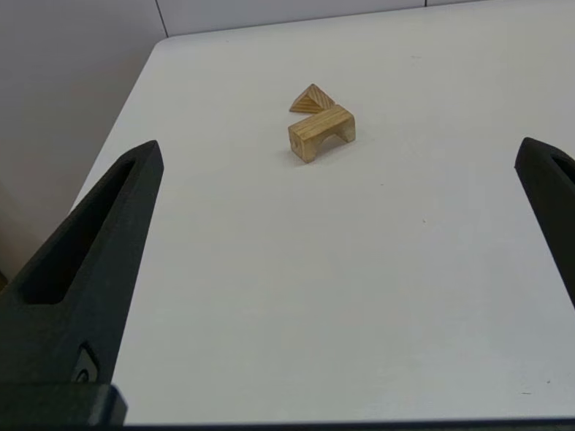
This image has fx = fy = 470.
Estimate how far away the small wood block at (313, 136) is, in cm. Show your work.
True size ≈ 6.7 cm
Edges: (291, 148), (353, 117)
Size in pixels = √((353 - 291)² + (148 - 117)²) = 69 px
Depth = focal length × true size / size in pixels = 470 × 6.7 / 69 = 45.6 cm
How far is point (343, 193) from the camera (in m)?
0.420
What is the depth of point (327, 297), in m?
0.341
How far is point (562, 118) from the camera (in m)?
0.467
